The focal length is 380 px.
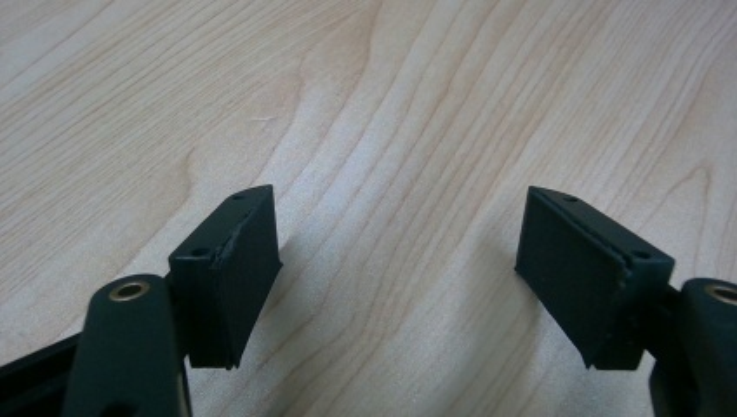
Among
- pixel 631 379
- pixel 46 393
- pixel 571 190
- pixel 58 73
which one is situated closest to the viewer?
pixel 46 393

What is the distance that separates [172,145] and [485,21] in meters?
0.129

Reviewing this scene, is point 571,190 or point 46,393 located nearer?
point 46,393

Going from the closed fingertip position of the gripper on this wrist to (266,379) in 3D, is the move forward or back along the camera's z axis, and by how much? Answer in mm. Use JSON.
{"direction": "back", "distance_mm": 21}

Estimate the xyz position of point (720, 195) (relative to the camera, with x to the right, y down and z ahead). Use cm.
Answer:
(11.0, -0.4, 11.7)

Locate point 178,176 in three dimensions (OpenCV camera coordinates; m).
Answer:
(-0.061, -0.010, 0.120)

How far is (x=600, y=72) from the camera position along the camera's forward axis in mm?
141

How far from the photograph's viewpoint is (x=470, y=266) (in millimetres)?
106

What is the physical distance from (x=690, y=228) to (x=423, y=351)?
89 millimetres

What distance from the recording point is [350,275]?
10.5 cm

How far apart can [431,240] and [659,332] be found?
5.7 centimetres

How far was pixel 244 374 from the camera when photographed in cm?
9.4

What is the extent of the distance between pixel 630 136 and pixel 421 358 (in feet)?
0.338

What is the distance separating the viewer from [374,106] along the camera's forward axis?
13.3 centimetres

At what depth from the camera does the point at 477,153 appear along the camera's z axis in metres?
0.124

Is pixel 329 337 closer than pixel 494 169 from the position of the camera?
Yes

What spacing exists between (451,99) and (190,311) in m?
0.108

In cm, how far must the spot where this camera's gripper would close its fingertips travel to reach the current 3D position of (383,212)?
0.8

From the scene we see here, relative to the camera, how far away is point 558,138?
0.127 metres

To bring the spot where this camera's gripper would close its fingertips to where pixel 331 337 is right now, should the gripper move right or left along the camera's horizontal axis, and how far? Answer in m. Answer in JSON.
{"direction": "left", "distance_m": 0.019}

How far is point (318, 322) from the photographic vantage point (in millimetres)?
99

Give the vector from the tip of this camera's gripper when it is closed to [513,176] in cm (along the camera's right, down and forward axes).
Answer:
(3.7, -1.8, 0.6)

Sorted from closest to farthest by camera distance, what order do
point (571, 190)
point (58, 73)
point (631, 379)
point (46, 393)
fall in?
point (46, 393)
point (631, 379)
point (571, 190)
point (58, 73)

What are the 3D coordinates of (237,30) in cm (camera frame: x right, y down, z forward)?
(-5.3, -7.2, 15.2)

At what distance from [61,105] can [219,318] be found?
0.121 m

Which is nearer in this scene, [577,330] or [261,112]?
[577,330]

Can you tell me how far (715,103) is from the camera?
134 mm
